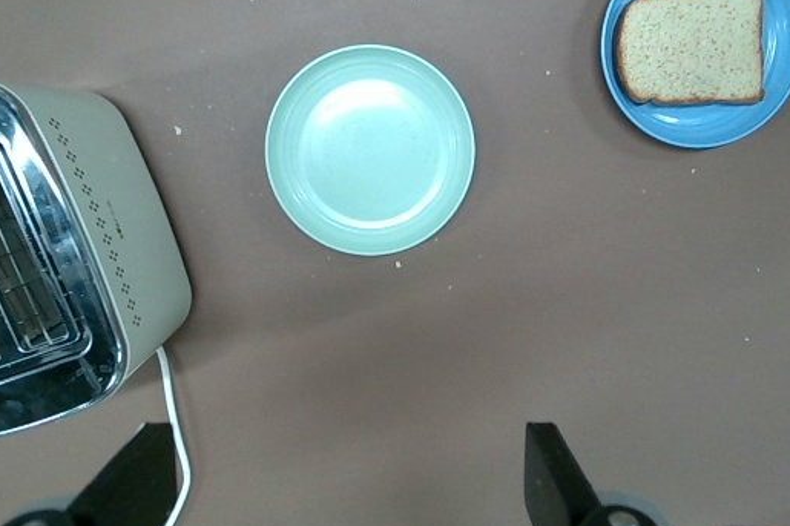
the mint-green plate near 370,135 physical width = 20 centimeters
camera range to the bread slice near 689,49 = 56 centimeters
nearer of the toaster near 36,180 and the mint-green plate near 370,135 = The toaster
